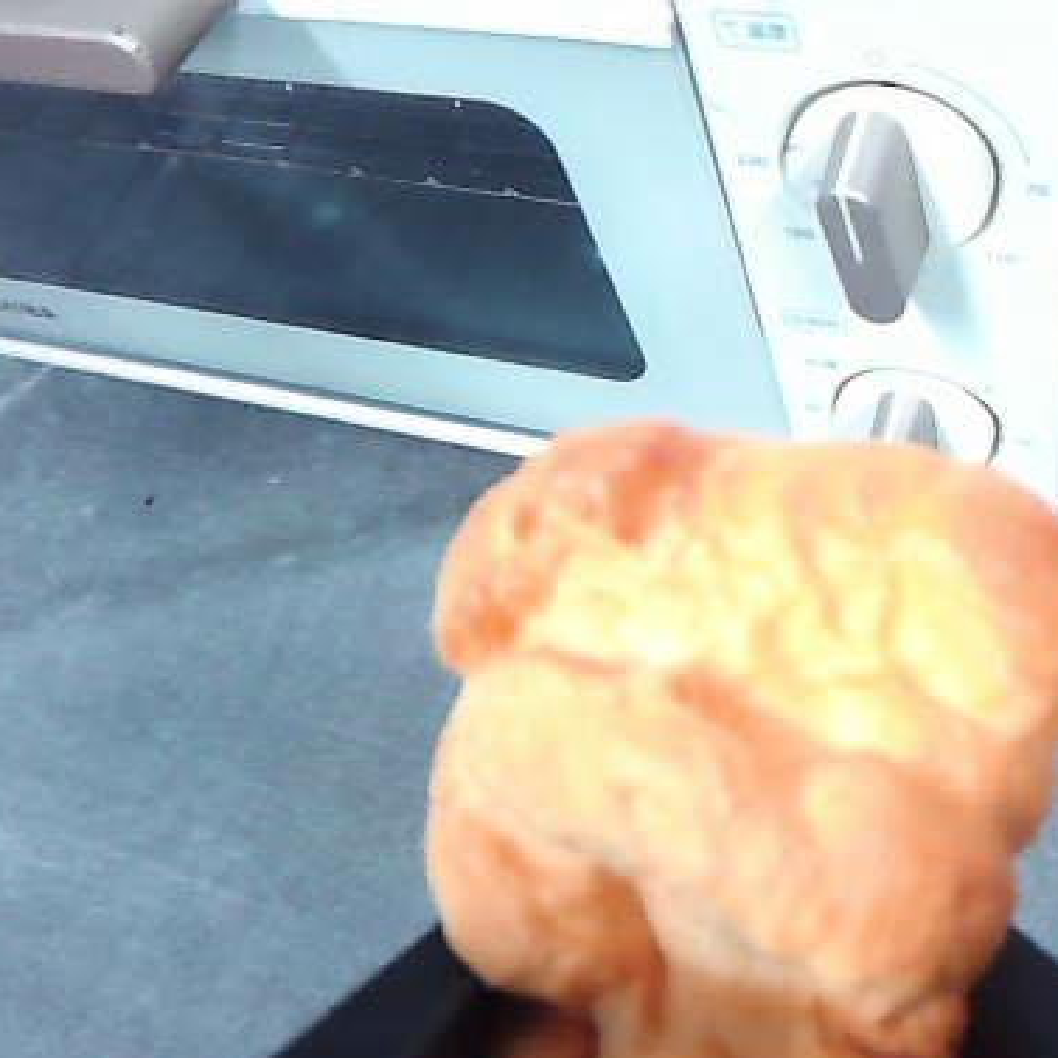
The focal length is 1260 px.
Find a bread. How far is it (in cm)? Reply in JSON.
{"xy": [745, 767], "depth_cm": 8.3}
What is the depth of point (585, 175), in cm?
24.2
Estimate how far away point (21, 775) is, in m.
0.377
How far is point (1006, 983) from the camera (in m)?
0.095
